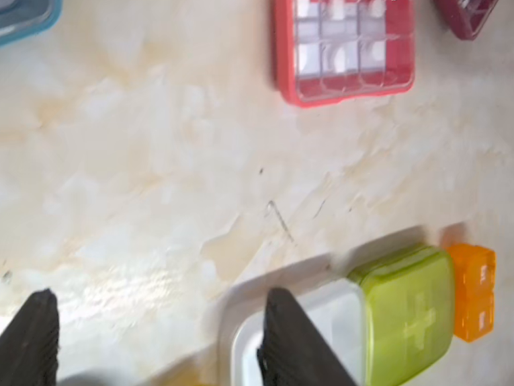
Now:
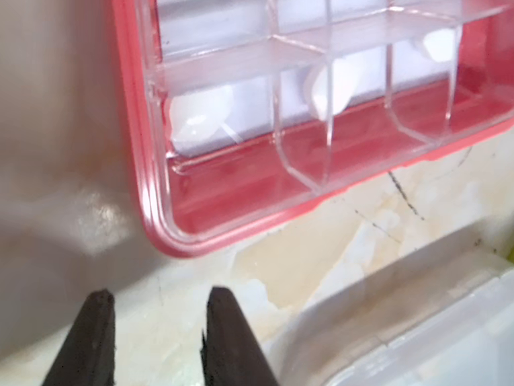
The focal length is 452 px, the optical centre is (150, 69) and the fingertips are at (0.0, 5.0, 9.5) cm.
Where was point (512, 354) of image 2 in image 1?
[339, 325]
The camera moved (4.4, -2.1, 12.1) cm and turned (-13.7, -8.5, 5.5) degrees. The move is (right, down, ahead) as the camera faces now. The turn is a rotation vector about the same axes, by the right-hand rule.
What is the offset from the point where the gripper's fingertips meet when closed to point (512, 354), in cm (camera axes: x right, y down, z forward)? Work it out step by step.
In image 1: (339, 325)
Lens distortion: small
With the camera's turn undone = (339, 325) rotated by (13.7, 8.5, -5.5) degrees = (419, 189)
Shift in y = 189 - 354 = -165 px
Pixels from centre = 189 - 69 = 120 px
Depth = (focal length * move down - pixels from centre * move ahead) / shift = (452 * (-2.1) - 120 * 12.1) / (-165) = (-949.2 - 1452) / (-165) = -2401.2 / (-165) = 14.6 cm
Right of the camera: about 11.7 cm
Down from the camera: about 8.7 cm
Offset = (right, down, depth) - fingertips = (11.7, 8.7, 14.6) - (0.0, 5.0, 9.5) = (11.7, 3.7, 5.1) cm
Between the fingers? no
